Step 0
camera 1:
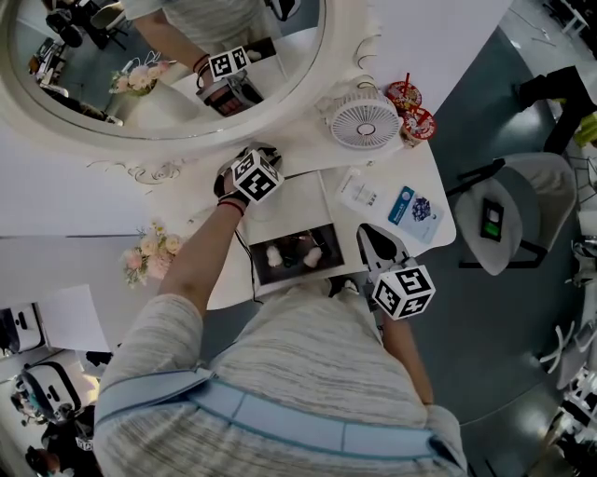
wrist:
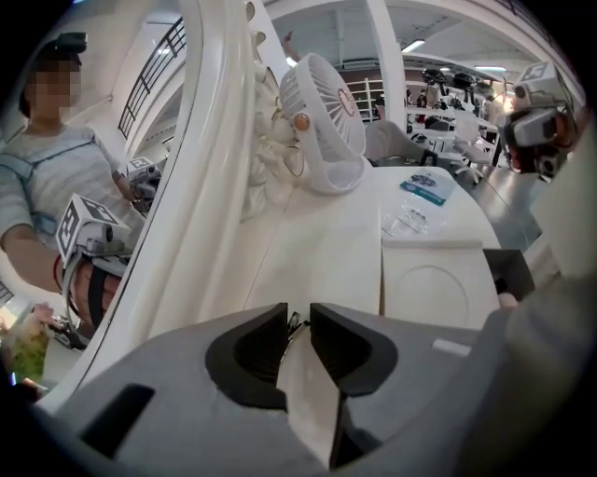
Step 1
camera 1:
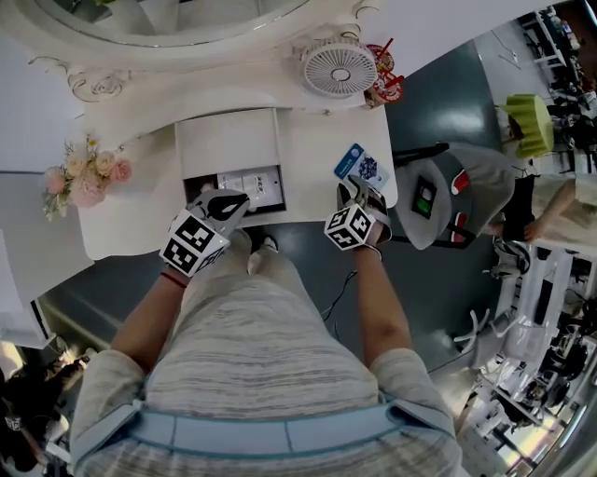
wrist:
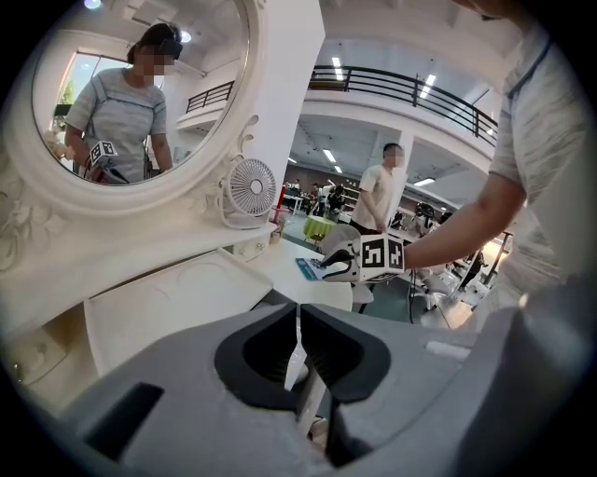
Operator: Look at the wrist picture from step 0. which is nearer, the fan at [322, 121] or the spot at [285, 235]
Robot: Pretty sure it's the fan at [322, 121].
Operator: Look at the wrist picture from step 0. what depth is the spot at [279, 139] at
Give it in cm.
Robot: That's 16.3 centimetres.
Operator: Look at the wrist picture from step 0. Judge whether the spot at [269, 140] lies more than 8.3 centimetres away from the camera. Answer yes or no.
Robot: yes
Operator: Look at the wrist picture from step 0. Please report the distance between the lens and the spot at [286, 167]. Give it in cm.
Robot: It's roughly 19.6 centimetres from the lens.
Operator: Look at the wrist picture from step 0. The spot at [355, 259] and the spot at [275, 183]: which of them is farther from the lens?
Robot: The spot at [275, 183], I'd say.
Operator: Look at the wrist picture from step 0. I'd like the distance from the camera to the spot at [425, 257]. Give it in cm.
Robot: That's 12.1 centimetres.
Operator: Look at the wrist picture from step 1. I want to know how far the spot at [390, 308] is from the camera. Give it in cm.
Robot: Depth: 156.1 centimetres.
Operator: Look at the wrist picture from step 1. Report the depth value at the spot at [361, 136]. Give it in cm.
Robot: That's 271.5 centimetres.
